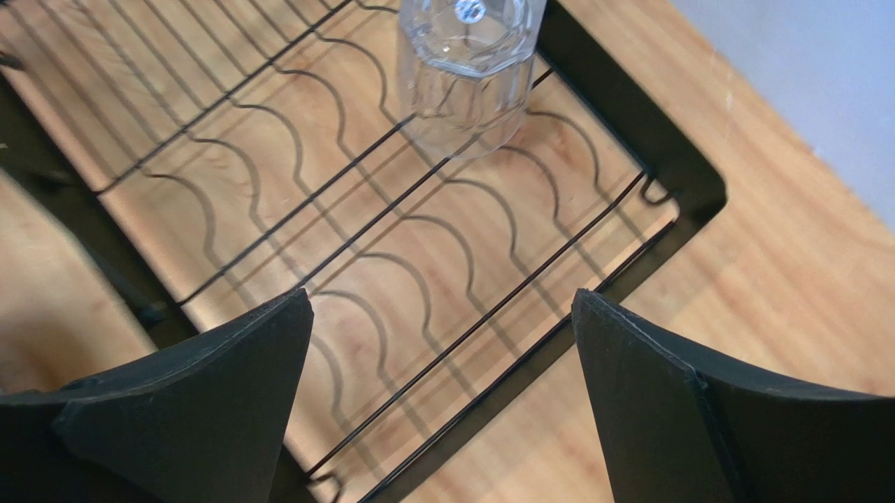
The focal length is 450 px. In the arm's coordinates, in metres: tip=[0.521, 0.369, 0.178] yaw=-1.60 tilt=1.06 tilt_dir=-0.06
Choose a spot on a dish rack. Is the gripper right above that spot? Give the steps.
Dish rack: pixel (253, 187)
Spot straight below the gripper: (433, 317)
Offset right in the image: about -0.123 m
Offset up in the image: about 0.087 m
Image right, in the arm's axes = (cos(yaw), sin(yaw)) = (cos(-1.60), sin(-1.60)) = (-0.029, -1.000)
Image up, in the arm's axes = (-sin(yaw), cos(yaw)) = (1.000, -0.029)
Move = offset right * image right + offset up * image up = -0.123 * (-0.029, -1.000) + 0.087 * (1.000, -0.029) = (0.091, 0.120) m
Target = tip + move = (0.521, 0.369) + (0.091, 0.120) = (0.612, 0.489) m
Length of the move = sqrt(0.091^2 + 0.120^2) = 0.151 m
Lined up (within 0.02 m)? 0.151 >= 0.02, so no
